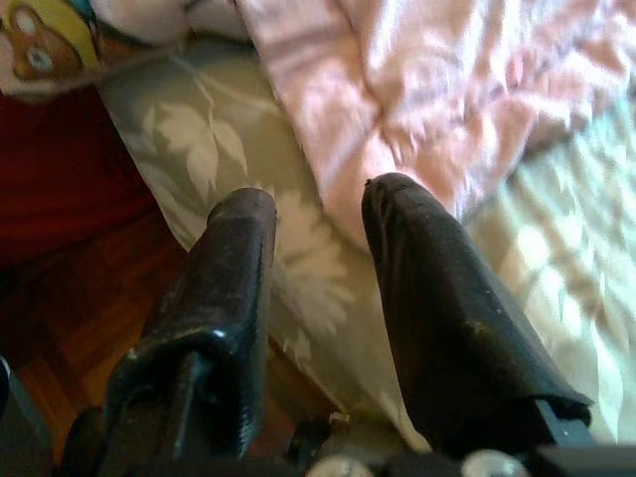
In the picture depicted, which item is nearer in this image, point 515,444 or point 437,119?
point 515,444

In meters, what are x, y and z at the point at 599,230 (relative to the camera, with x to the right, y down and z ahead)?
(0.141, -0.002, 0.192)

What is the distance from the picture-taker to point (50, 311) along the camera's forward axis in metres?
0.717

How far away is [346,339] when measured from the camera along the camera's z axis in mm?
222

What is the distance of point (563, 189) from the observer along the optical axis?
19.8 cm

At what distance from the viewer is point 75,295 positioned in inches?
28.66

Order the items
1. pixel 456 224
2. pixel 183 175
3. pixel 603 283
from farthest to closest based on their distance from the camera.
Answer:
pixel 183 175 > pixel 603 283 > pixel 456 224

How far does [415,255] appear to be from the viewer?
0.223ft

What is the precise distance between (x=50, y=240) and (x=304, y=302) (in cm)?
70.1

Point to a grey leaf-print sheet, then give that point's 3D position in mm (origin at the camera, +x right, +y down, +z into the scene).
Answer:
(230, 149), at (-52, -53, 245)

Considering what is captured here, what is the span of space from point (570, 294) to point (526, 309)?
23 millimetres

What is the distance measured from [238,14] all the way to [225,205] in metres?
0.182

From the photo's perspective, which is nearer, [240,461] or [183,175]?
[240,461]

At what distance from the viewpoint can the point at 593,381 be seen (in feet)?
0.551

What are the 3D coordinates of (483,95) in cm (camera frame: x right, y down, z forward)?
(8.9, -7.2, 20.4)

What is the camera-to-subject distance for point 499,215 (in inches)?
7.51

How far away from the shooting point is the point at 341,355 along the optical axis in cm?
23.1

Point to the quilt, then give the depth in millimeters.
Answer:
(417, 110), 202 millimeters

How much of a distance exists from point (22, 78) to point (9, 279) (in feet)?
2.154
